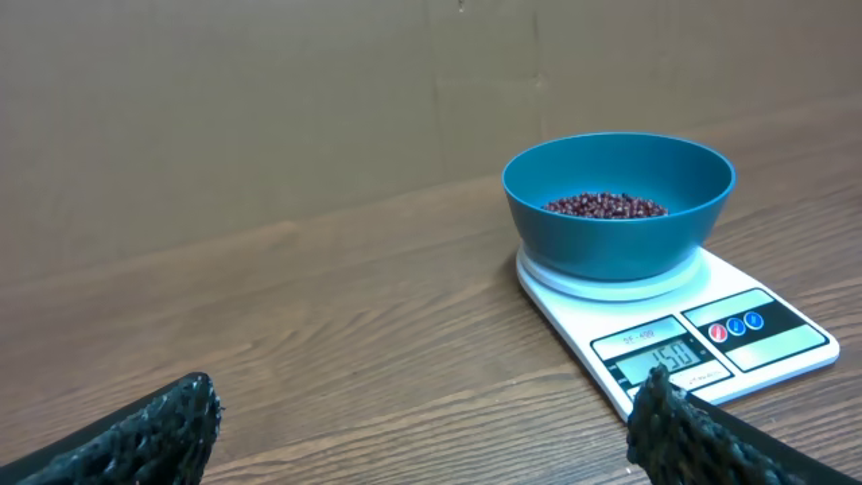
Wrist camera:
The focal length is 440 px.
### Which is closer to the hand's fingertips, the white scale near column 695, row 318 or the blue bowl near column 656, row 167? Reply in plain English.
Relative to the fingertips, the closer of the white scale and the blue bowl is the white scale.

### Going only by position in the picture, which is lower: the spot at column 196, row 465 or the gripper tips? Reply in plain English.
The spot at column 196, row 465 is lower in the picture.

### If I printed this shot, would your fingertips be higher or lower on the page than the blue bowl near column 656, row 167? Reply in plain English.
The fingertips are lower in the shot.

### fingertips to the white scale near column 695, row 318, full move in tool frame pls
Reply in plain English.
The TCP reaches the white scale near column 695, row 318 after a tool-frame translation of 18.3 cm right, 10.8 cm down and 17.8 cm forward.

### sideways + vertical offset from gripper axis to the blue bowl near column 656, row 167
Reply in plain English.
The alignment correction needed for the blue bowl near column 656, row 167 in gripper coordinates is 19.9 cm right and 3.8 cm down.

